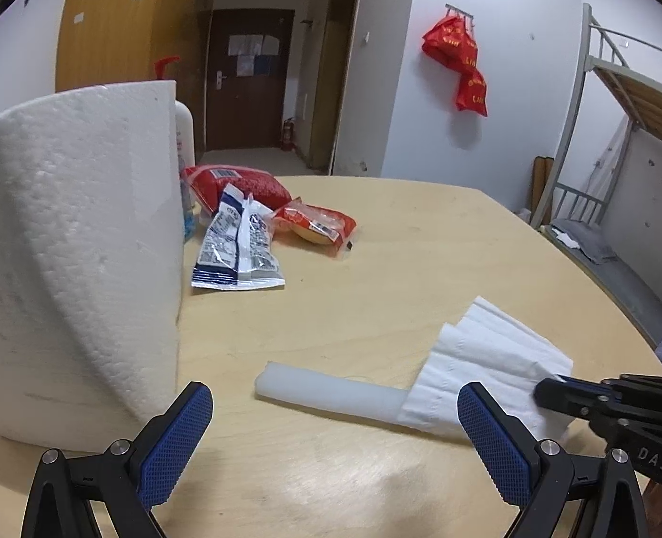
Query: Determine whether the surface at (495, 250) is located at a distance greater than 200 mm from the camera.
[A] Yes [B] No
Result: A
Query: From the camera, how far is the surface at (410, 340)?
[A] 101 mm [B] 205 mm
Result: B
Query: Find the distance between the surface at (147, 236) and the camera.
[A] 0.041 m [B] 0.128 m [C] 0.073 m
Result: B
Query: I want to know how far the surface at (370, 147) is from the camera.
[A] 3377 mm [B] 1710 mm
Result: B
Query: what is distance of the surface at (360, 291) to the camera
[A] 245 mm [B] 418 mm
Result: A
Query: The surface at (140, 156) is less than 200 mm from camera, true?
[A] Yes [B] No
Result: A
